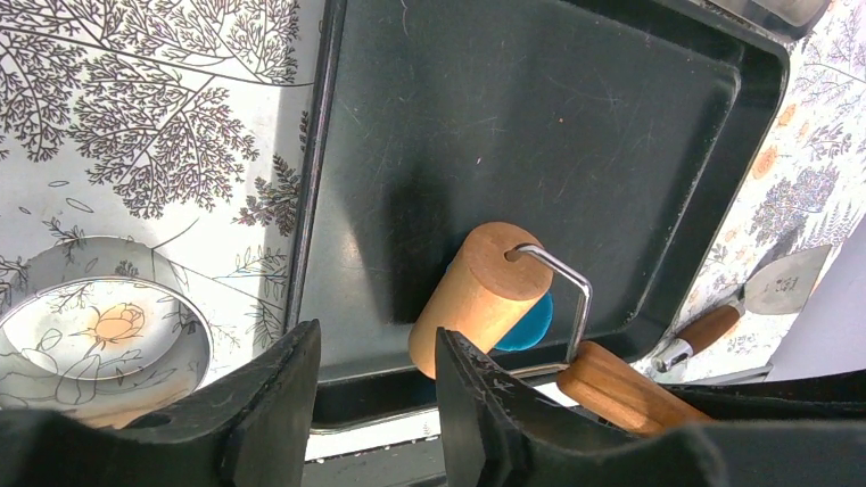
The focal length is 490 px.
gap fingertips the black tray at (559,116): 19.0 cm
gap fingertips the rolling pin at (492,287): 9.3 cm
gap fingertips the roller handle at (599,380): 12.7 cm
